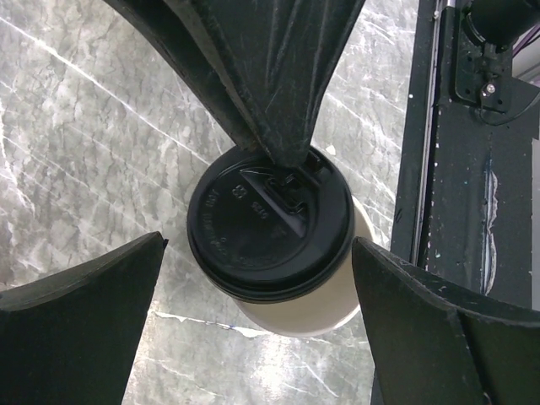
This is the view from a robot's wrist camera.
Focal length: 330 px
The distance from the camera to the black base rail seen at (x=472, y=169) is 34.0 cm.
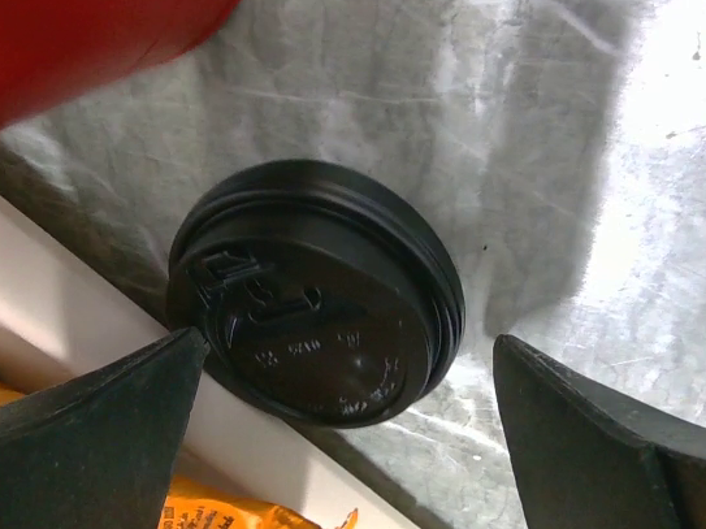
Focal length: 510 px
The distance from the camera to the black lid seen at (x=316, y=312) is 13.4 cm.
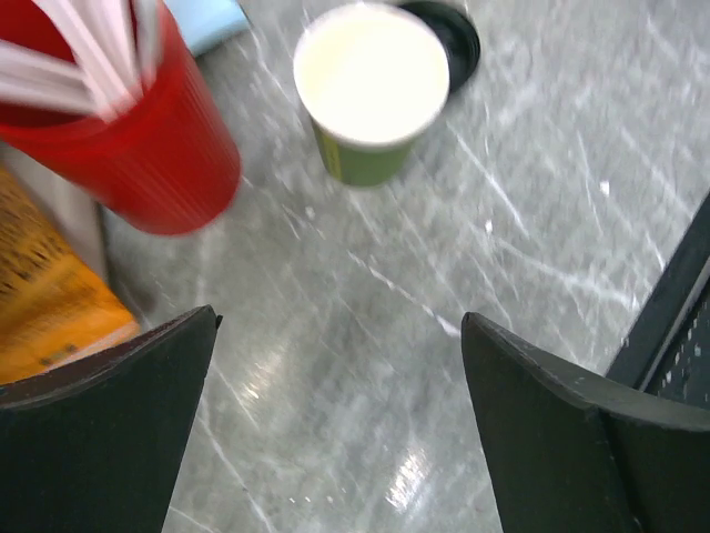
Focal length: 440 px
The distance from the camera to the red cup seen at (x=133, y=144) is 21.8 cm.
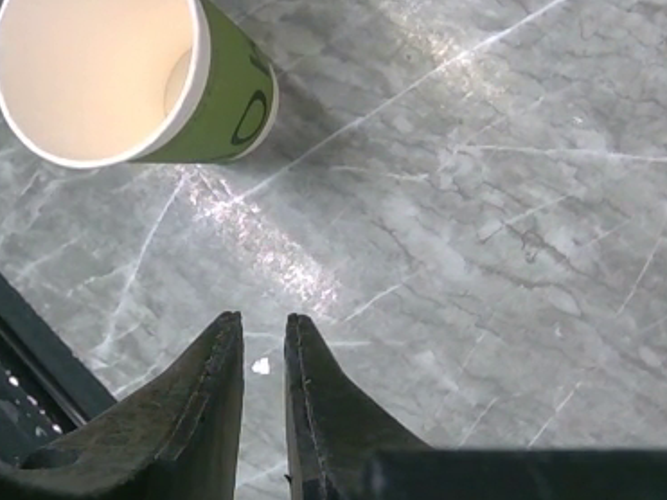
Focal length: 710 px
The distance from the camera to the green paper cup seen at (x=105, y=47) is 29.0 cm.
